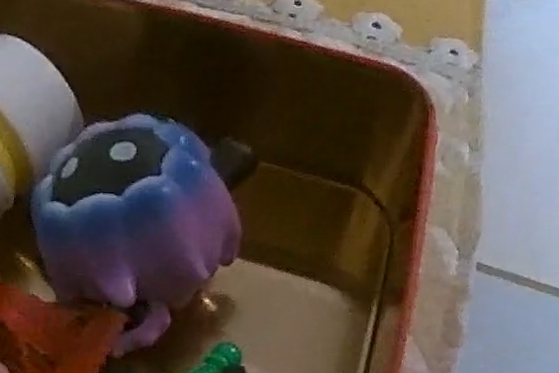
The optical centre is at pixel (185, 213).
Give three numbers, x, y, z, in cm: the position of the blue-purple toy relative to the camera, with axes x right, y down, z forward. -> (-1.0, 0.2, 16.8)
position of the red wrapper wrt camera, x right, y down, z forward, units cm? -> (-3.4, 3.1, 17.4)
